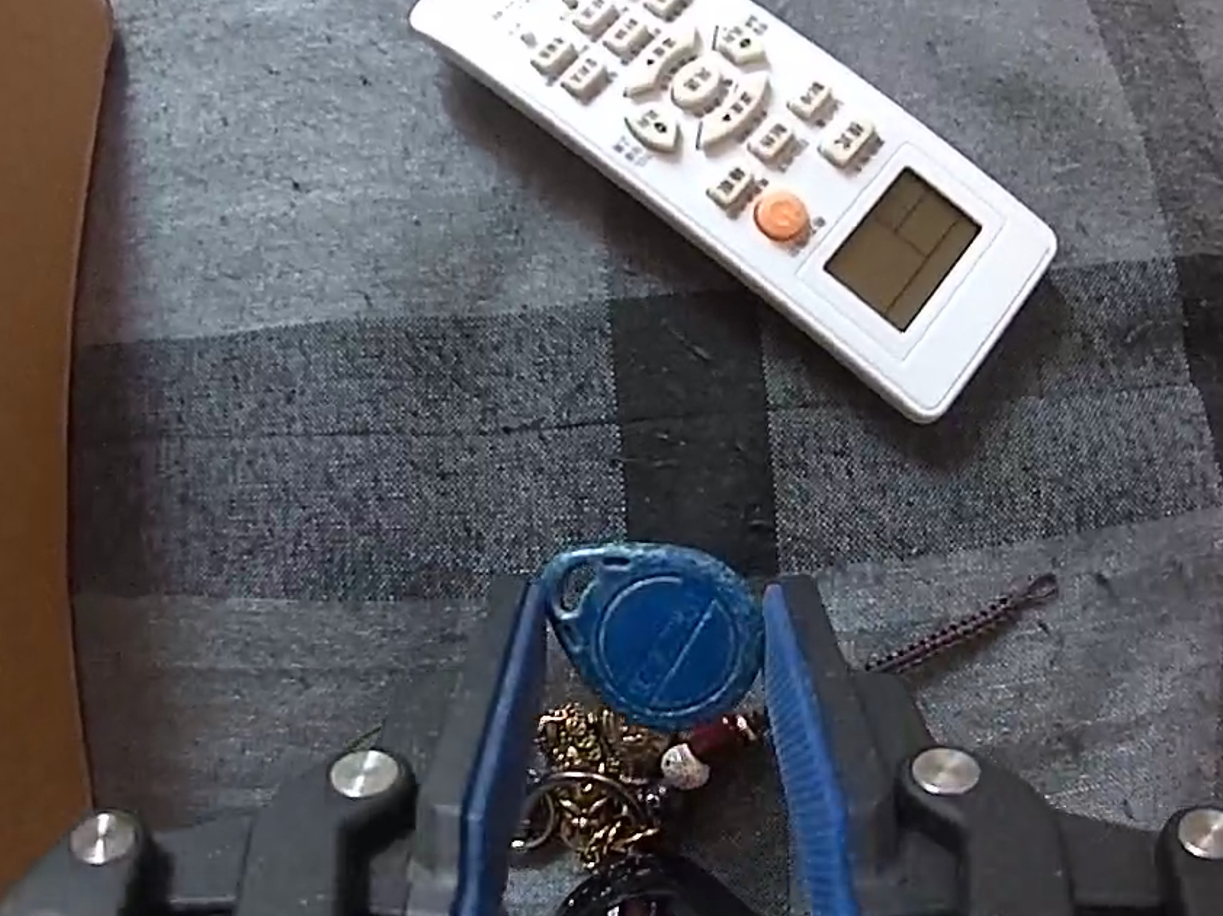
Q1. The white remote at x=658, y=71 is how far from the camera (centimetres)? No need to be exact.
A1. 16 centimetres

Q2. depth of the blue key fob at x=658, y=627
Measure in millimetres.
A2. 120 millimetres

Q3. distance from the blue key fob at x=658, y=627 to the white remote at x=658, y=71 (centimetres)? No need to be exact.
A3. 10 centimetres

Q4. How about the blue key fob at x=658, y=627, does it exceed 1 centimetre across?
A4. yep

